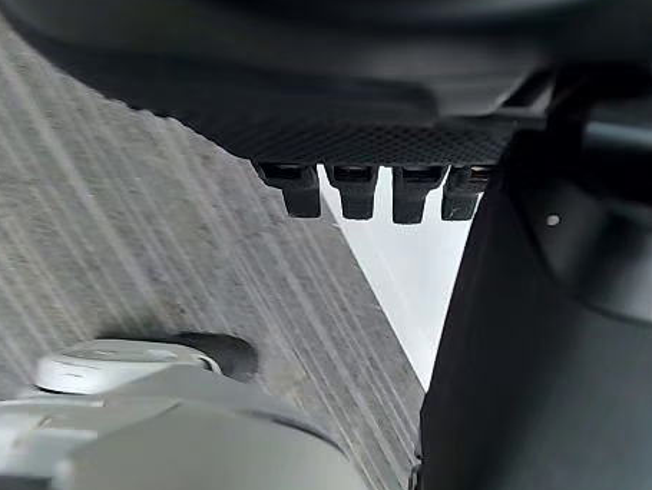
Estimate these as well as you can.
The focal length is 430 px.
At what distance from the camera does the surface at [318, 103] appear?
About 2.2 in
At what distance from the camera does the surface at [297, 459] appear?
About 3.8 in
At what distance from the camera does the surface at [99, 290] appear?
About 23.0 in
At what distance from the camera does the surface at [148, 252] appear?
About 23.8 in
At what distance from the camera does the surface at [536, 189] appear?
About 1.6 in
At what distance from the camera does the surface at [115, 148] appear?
About 24.2 in
